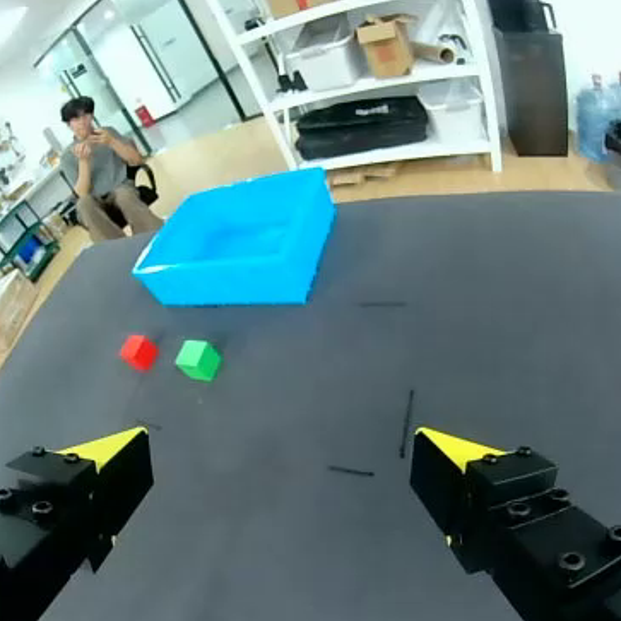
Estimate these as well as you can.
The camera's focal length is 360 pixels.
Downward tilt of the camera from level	45°
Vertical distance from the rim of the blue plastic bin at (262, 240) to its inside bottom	2.8 in
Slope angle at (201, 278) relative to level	88°
